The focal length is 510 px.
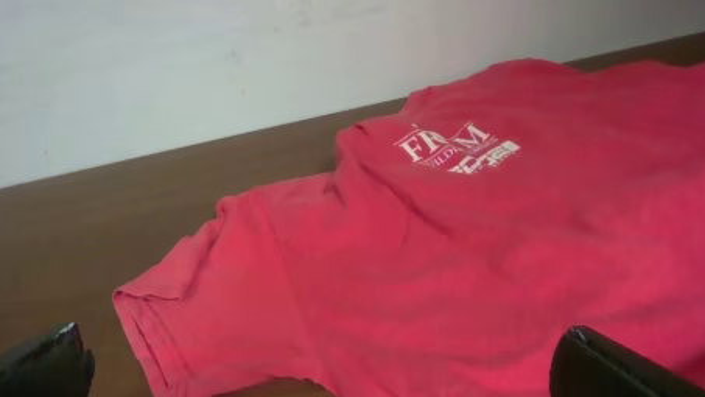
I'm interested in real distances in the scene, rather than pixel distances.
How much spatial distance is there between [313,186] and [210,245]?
0.11 metres

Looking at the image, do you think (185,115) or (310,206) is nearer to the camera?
(310,206)

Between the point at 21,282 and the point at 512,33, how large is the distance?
58.5 cm

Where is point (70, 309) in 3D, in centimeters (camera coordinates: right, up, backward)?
(-22.8, -8.9, -39.9)

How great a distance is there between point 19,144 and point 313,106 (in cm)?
37.7

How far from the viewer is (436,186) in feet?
1.37

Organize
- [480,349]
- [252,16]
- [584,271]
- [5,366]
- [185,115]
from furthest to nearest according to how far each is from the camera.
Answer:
[185,115]
[252,16]
[584,271]
[480,349]
[5,366]

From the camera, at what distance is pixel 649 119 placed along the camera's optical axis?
44.8 cm

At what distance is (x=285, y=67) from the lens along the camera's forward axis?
595mm

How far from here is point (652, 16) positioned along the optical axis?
60.9 centimetres

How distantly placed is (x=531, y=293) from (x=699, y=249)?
0.350ft

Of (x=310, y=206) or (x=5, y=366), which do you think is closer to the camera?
(x=5, y=366)

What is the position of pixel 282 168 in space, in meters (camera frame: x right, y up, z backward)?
(-0.074, 0.032, -0.529)

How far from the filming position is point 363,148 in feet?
1.47

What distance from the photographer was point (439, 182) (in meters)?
0.42

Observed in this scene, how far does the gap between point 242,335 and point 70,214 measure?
31.3cm

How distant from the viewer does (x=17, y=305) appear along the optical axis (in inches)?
16.35

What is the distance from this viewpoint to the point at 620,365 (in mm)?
81

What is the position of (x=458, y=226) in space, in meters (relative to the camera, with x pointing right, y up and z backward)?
(0.078, -0.020, -0.382)

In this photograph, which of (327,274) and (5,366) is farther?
(327,274)

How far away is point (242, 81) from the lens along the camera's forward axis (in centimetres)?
59.8

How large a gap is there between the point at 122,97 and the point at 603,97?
1.743 ft

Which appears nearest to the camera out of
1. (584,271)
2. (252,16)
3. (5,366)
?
(5,366)
